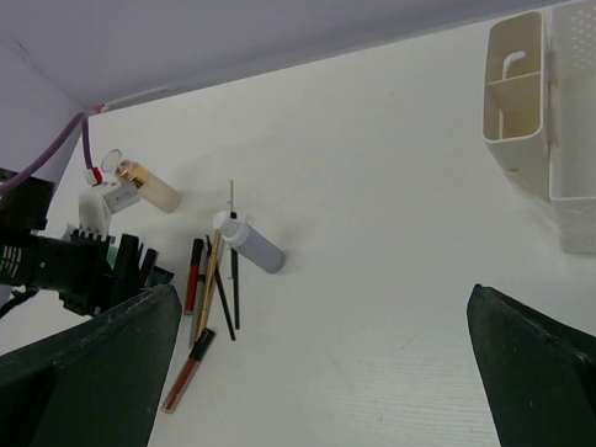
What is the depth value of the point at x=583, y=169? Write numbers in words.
forty-four centimetres
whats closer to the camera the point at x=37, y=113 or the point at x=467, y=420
the point at x=467, y=420
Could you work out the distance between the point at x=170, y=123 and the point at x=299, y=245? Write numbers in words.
thirty-nine centimetres
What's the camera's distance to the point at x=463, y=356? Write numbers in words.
forty-two centimetres
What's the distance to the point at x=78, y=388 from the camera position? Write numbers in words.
nine centimetres
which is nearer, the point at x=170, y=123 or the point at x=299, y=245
the point at x=299, y=245
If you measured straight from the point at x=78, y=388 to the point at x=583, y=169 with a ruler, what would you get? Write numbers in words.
forty-seven centimetres
